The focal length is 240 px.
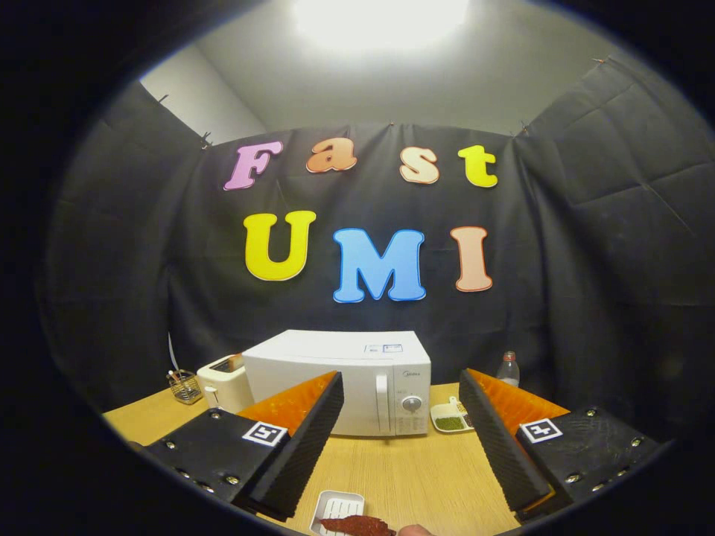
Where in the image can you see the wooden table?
(405,470)

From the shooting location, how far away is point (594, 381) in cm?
38.9

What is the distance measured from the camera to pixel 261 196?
3.218ft

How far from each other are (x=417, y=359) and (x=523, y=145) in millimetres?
1156

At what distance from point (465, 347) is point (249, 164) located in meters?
1.329

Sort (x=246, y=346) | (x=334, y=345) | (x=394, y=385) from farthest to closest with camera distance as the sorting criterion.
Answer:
(x=246, y=346), (x=334, y=345), (x=394, y=385)

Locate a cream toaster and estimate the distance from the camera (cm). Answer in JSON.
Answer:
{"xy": [223, 385], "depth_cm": 44.5}

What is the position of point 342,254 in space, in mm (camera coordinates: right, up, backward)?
(-54, 58, -892)

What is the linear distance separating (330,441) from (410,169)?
110.5cm

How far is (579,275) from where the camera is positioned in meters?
0.552

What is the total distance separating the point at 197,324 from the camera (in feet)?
2.912

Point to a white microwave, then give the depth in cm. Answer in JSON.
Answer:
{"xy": [348, 380], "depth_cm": 40.3}

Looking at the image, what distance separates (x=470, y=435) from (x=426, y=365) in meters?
0.259

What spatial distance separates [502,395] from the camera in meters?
0.093

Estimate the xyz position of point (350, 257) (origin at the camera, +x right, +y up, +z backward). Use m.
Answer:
(-0.027, 0.042, -0.887)

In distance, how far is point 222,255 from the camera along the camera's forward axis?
0.933 metres

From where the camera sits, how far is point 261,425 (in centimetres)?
7.3

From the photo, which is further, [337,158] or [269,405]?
[337,158]

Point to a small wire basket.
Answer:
[184,385]

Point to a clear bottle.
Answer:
(509,369)

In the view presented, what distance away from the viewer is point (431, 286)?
0.839 meters

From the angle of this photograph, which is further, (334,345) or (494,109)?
(494,109)

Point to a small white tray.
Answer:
(338, 508)
